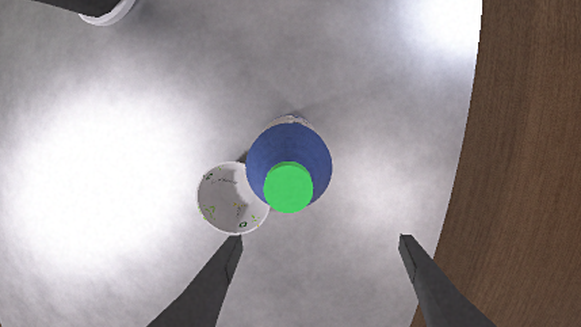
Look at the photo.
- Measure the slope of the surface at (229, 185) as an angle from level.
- About 0 deg.
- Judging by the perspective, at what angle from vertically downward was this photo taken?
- About 12 deg.
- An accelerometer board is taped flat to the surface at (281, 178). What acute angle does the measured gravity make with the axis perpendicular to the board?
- About 0 deg.
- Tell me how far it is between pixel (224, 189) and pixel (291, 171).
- About 8.3 in.
